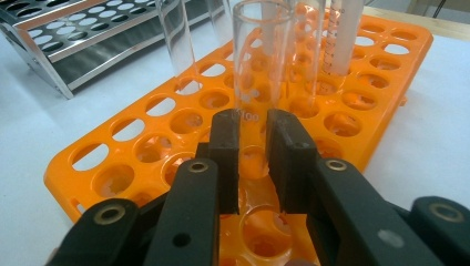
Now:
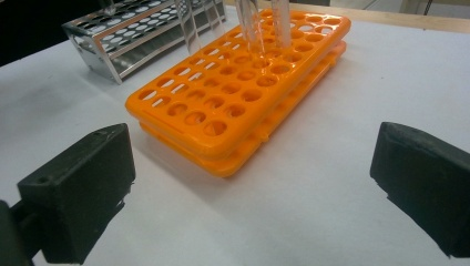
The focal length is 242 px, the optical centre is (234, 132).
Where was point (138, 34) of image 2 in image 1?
[100, 25]
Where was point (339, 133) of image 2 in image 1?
hidden
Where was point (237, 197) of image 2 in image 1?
out of view
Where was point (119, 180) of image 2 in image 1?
on the gripper
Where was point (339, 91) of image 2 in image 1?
[411, 147]
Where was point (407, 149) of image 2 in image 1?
on the gripper
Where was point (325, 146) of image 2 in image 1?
out of view
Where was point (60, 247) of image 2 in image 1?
on the gripper
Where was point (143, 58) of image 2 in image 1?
[108, 60]
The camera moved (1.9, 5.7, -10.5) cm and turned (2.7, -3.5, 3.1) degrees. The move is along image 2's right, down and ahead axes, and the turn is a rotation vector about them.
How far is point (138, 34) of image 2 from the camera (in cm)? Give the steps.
Match in image 1: (100, 25)
Lens distortion: small
Without the rotation = (100, 25) rotated by (-2.7, 3.5, -3.1) degrees = (116, 48)
Parallax in x = 116 - 138 = -22 px
Pixels from centre = 116 - 234 = -118 px
Depth = (focal length * move right - pixels from centre * move ahead) / parallax = (242 * 1.9 - (-118) * (-10.5)) / (-22) = (459.8 - 1239) / (-22) = -779.2 / (-22) = 35.4 cm
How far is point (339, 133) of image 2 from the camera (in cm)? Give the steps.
Match in image 1: hidden, so can't triangulate
Depth by eye ~ 22.2 cm
